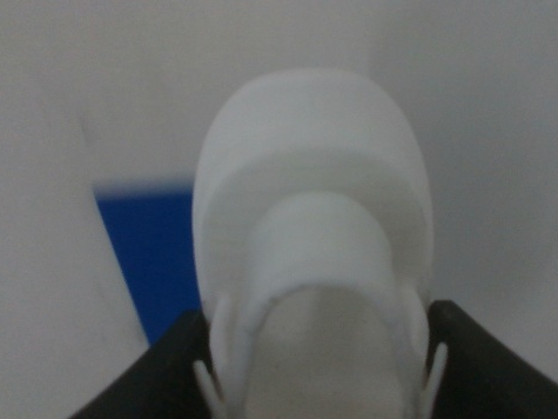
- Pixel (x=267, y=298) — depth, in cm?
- 9.9cm.
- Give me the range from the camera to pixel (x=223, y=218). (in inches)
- 5.0in.
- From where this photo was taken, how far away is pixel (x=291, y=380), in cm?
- 11.6cm.
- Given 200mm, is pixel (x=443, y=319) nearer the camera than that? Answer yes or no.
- Yes.
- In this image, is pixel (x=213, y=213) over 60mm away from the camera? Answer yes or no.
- Yes.
